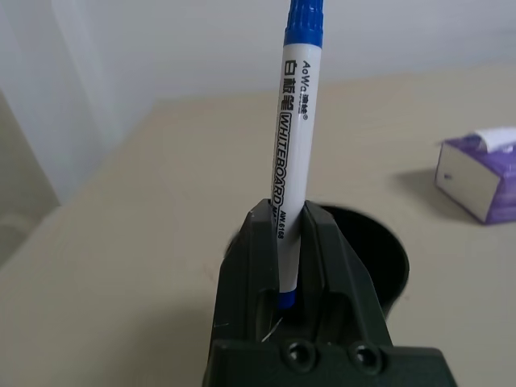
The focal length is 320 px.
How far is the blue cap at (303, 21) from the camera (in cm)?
11.0
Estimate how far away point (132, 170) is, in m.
0.55
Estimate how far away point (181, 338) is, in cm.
25.9
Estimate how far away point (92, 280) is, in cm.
32.9
